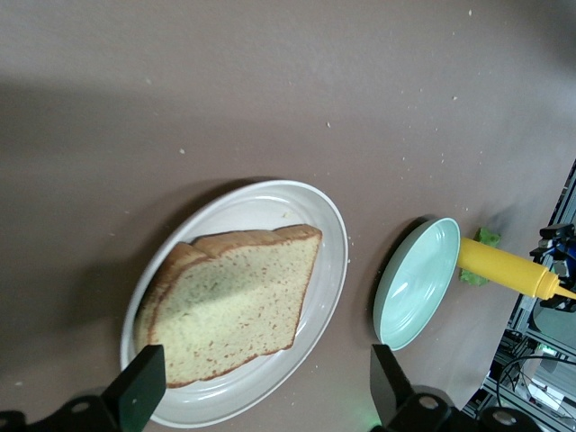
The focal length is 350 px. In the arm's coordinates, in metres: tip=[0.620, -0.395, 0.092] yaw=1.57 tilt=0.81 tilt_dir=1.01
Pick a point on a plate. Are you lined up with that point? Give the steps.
Plate: pixel (333, 261)
Where the gripper would land if lowered vertically: (189, 277)
Offset right in the image ≈ 0.140 m
Offset up in the image ≈ -0.056 m (measured parallel to the ground, though from here the point appears above the landing spot)
Image right, in the arm's axes = (cos(yaw), sin(yaw)) = (cos(1.57), sin(1.57)) = (0.001, 1.000)
Image up, in the arm's axes = (-sin(yaw), cos(yaw)) = (-1.000, 0.001)
Move = offset right × image right + offset up × image up = 0.140 × (0.001, 1.000) + (-0.056) × (-1.000, 0.001) = (0.056, 0.140) m
New position = tip + move = (0.620, -0.395) + (0.056, 0.140) = (0.676, -0.255) m
Distance to move = √(0.056² + 0.140²) = 0.151 m
Lined up (within 0.02 m)? 0.151 ≥ 0.02, so no
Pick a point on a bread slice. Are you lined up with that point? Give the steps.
Bread slice: pixel (229, 310)
Where the gripper would land if lowered vertically: (189, 277)
Offset right in the image ≈ 0.026 m
Offset up in the image ≈ -0.044 m
Image right, in the arm's axes = (cos(yaw), sin(yaw)) = (cos(1.57), sin(1.57)) = (0.001, 1.000)
Image up, in the arm's axes = (-sin(yaw), cos(yaw)) = (-1.000, 0.001)
Move = offset right × image right + offset up × image up = 0.026 × (0.001, 1.000) + (-0.044) × (-1.000, 0.001) = (0.044, 0.026) m
New position = tip + move = (0.620, -0.395) + (0.044, 0.026) = (0.664, -0.369) m
Distance to move = √(0.044² + 0.026²) = 0.051 m
Lined up (within 0.02 m)? 0.051 ≥ 0.02, so no
